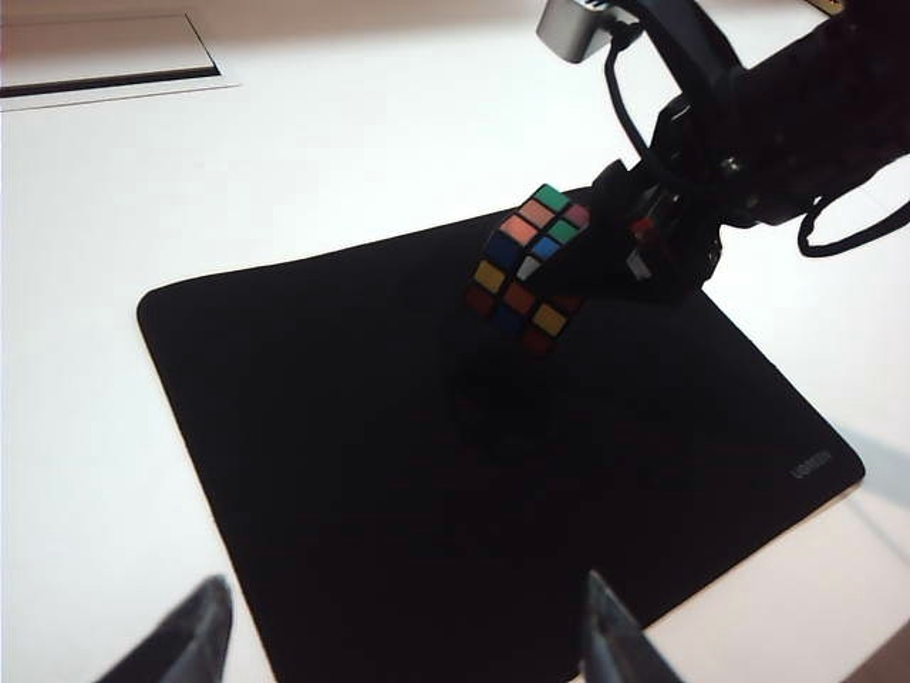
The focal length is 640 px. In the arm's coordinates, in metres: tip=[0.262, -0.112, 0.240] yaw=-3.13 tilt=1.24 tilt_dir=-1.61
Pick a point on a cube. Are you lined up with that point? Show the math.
Cube: pixel (529, 268)
Where the gripper would land if lowered vertically: below the image
Error right in the image ≈ 0.060 m
Error up in the image ≈ 0.218 m
Image right, in the arm's axes = (cos(yaw), sin(yaw)) = (cos(-3.13), sin(-3.13)) = (-1.000, -0.012)
Image up, in the arm's axes = (-sin(yaw), cos(yaw)) = (0.012, -1.000)
Move = error right · image right + error up · image up = 0.060 · (-1.000, -0.012) + 0.218 · (0.012, -1.000) = (-0.057, -0.219) m
Goal = tip + move = (0.262, -0.112) + (-0.057, -0.219) = (0.205, -0.331) m
Length of the move = √((-0.057)² + (-0.219)²) = 0.226 m
Lined up (within 0.02 m)? 0.226 ≥ 0.02, so no
